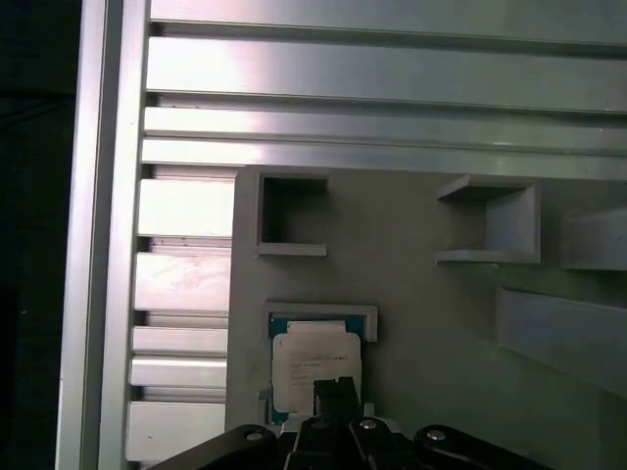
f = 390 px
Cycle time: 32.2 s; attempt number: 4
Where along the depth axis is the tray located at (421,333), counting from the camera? 0.205 m
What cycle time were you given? The cycle time I was given is 32.2 s.
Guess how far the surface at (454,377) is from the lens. 0.205 m
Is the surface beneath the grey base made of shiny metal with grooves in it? Yes, it is.
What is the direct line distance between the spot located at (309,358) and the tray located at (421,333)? 0.062 m
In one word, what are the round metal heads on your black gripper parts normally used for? Fastening
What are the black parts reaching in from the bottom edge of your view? My gripper
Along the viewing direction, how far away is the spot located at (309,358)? 0.188 m
